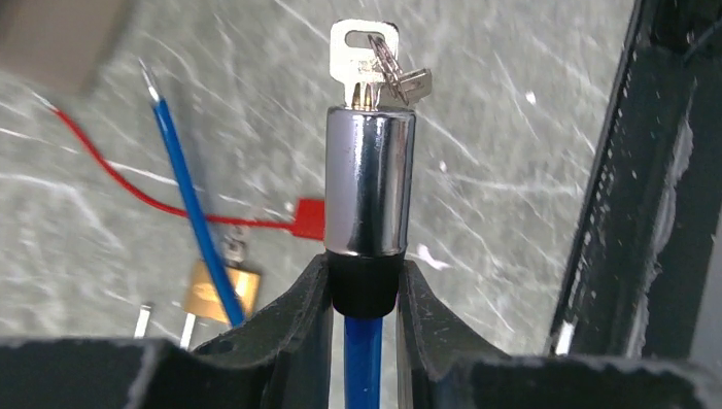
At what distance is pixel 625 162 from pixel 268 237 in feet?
1.100

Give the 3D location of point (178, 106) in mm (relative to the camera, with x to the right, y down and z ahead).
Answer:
(-164, -88, 414)

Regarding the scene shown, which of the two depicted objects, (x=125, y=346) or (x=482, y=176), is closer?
(x=125, y=346)

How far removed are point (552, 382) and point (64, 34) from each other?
0.432 meters

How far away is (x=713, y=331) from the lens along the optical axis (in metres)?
0.378

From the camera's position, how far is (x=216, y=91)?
0.415 m

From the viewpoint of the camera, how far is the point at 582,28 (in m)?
0.416

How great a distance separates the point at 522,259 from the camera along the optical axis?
0.392m

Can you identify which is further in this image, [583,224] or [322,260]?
[583,224]

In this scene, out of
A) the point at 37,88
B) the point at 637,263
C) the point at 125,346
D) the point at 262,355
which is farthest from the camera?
the point at 37,88

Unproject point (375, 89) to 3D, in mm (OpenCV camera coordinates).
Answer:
(4, -33, 128)

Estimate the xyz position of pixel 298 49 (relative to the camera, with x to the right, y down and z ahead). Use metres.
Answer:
(-0.057, -0.142, 0.418)

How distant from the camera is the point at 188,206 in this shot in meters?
0.395

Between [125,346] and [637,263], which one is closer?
[125,346]

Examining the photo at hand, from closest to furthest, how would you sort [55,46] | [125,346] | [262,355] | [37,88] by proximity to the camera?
[125,346] → [262,355] → [55,46] → [37,88]

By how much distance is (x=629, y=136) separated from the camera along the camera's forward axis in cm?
40.1

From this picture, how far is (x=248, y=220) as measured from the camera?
0.397m

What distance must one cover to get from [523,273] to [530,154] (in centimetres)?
11.0

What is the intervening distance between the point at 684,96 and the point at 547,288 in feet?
0.748

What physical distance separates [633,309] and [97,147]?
503mm

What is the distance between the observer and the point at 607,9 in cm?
41.8

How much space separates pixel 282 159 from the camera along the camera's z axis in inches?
16.00
